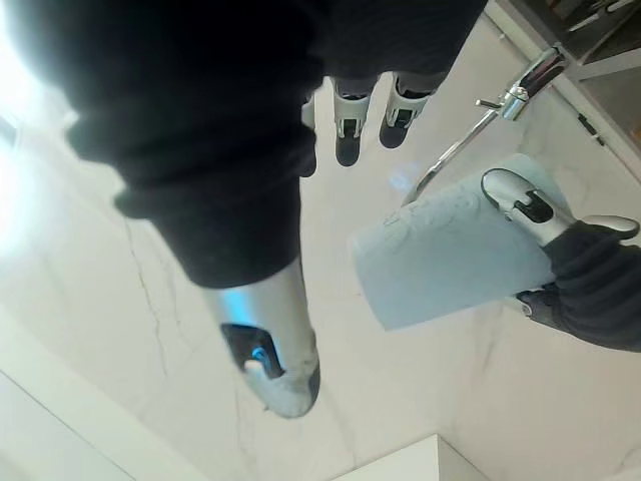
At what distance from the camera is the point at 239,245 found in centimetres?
6.8

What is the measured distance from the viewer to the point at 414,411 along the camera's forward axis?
77.2 centimetres

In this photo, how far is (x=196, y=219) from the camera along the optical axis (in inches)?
2.38

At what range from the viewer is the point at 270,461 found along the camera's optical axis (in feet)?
2.93

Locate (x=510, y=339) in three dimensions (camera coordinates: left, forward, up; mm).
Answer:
(-442, 672, -191)

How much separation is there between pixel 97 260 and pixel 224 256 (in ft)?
3.15

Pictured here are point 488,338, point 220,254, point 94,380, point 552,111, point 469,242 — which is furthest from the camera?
point 94,380

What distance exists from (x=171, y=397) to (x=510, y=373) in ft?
2.99

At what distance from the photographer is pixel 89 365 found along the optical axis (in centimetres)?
93.9

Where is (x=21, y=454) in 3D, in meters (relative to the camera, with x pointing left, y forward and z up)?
(0.892, 0.904, -0.620)

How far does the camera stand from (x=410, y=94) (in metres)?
0.13

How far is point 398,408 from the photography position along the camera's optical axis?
2.559ft

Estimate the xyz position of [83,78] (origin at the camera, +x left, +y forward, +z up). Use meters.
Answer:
(0.034, 0.045, 0.026)

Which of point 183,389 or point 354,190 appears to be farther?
point 183,389

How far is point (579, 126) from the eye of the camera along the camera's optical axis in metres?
0.49

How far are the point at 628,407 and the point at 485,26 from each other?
2.718 feet

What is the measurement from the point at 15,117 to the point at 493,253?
1.12m

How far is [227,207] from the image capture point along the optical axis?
2.44 inches

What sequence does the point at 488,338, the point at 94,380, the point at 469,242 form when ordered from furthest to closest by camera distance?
the point at 94,380, the point at 488,338, the point at 469,242

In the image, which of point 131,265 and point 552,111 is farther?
point 131,265

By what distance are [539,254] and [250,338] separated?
15.9 cm

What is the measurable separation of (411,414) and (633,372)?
1.569 feet

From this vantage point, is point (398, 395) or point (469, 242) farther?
point (398, 395)
